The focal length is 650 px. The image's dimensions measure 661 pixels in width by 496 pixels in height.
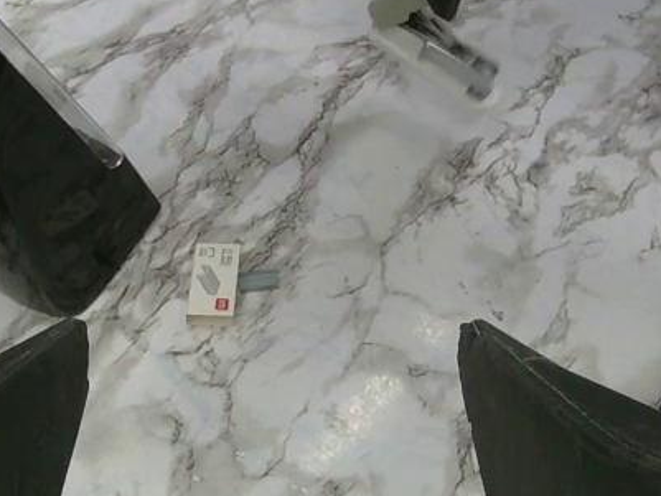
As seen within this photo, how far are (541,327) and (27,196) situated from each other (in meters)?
0.324

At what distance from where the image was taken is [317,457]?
1.242 ft

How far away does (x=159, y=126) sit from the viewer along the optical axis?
1.676 ft

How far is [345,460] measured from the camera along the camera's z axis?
0.379m

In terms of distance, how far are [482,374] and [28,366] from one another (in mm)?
87

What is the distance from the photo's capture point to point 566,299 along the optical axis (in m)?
0.440

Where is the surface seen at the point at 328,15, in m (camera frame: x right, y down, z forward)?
(-0.002, -0.210, 0.586)

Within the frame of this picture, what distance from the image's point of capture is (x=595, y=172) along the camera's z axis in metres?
0.498

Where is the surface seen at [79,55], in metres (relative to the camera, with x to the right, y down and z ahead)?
(-0.218, -0.168, 0.551)

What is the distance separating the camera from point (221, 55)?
55.5cm

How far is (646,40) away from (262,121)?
348 mm

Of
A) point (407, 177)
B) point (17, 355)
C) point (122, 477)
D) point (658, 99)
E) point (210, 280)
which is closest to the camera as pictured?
point (17, 355)

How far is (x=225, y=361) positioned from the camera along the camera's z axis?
0.408 m

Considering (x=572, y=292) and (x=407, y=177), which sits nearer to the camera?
(x=572, y=292)

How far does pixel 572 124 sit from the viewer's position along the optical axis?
0.523 metres

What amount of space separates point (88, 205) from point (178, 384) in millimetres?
124

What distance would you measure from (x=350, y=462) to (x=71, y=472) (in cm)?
16.3

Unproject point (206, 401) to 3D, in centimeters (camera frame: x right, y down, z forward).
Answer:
(-7.6, 9.5, 39.4)

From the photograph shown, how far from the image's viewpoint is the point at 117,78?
538 mm

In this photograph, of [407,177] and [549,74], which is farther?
[549,74]

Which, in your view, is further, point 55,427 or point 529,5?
point 529,5

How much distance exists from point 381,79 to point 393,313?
21.7 centimetres

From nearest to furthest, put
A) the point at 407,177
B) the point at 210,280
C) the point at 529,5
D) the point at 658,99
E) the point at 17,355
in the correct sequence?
the point at 17,355, the point at 210,280, the point at 407,177, the point at 658,99, the point at 529,5
